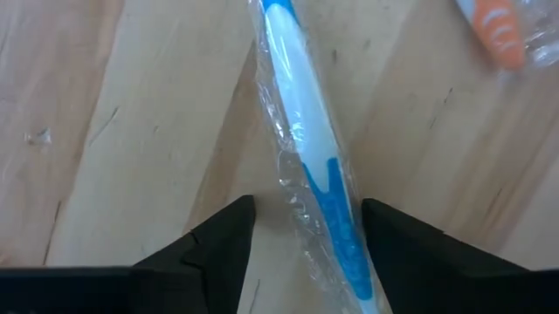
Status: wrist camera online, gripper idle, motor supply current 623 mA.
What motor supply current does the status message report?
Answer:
The reported motor supply current is 623 mA.
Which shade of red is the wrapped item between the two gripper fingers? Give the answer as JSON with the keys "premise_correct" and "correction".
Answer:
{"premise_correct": false, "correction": "The wrapped item between the fingers is blue and white, not red."}
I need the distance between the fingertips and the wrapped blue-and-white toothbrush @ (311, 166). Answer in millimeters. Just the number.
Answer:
28
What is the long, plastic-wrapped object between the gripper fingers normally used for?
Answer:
It is a toothbrush, normally used for cleaning teeth.
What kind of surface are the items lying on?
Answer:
A light wooden surface
